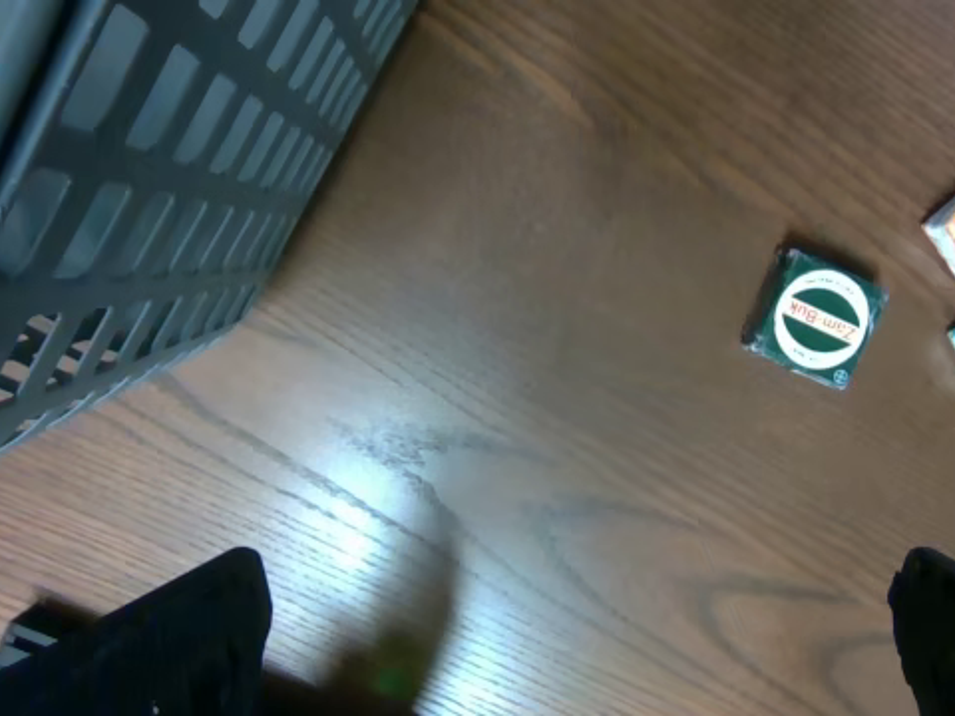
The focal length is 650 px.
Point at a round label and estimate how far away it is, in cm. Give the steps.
Pixel: (820, 311)
Endpoints: (821, 271), (821, 368)
Size in the image = 368 − 271 = 97 px
True size ≈ 5.5 cm
Depth = focal length × true size ÷ size in the image = 650 × 5.5 ÷ 97 = 36.9 cm
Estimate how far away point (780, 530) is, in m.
0.405
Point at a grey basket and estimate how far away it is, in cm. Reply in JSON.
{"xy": [184, 120], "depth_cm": 17.3}
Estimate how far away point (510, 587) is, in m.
0.394
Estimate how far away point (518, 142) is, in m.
0.362
